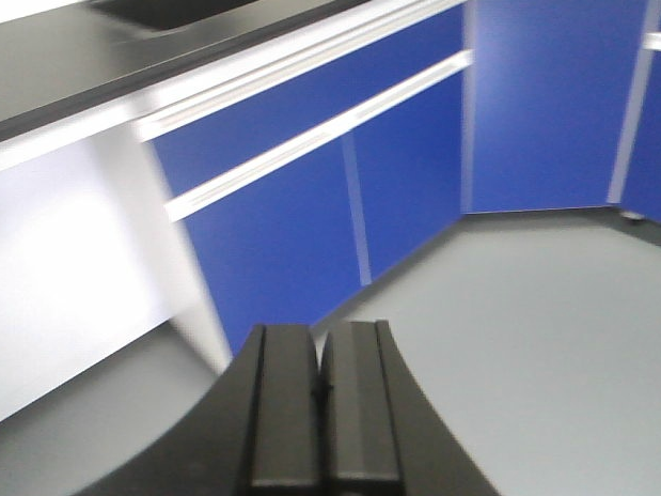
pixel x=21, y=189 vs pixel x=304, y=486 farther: Pixel x=21, y=189
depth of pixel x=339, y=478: 3.0 inches
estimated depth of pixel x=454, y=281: 52.6 inches
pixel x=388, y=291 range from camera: 52.9 inches
